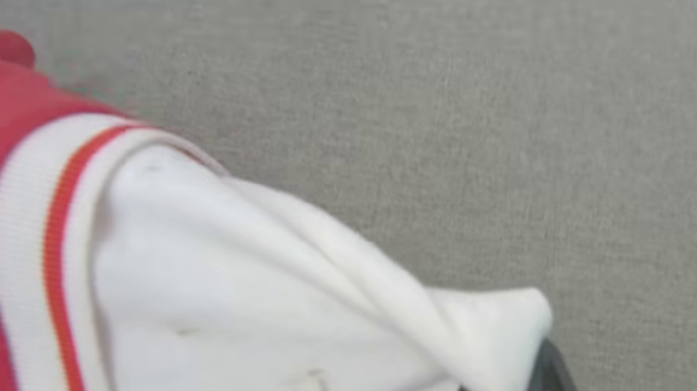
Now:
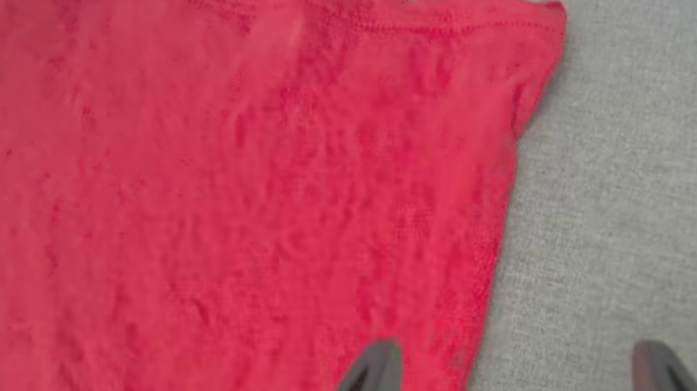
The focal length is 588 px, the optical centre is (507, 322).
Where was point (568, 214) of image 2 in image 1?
out of view
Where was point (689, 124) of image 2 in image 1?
out of view
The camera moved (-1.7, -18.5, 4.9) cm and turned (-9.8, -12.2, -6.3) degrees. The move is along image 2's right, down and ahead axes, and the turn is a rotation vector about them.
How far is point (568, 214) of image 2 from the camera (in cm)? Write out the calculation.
Same point in image 1: out of view, so can't triangulate
Depth by eye ≈ 22.5 cm
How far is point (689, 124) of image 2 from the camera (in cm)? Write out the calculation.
Same point in image 1: out of view, so can't triangulate
Depth by eye ≈ 23.4 cm
